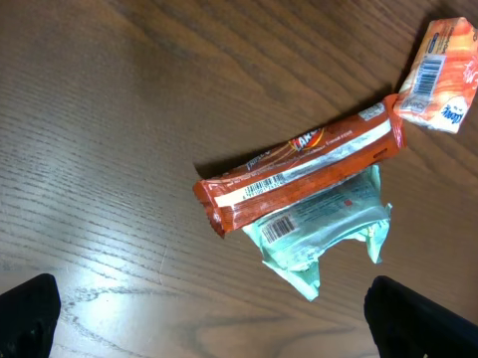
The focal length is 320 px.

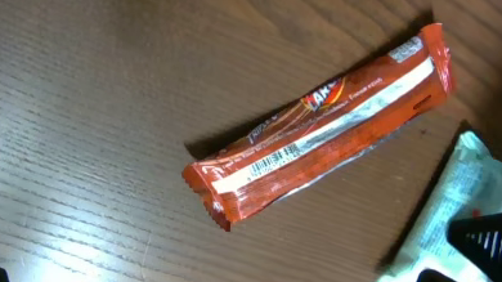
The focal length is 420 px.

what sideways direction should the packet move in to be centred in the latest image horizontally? Left
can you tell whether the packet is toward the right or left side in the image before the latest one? Right
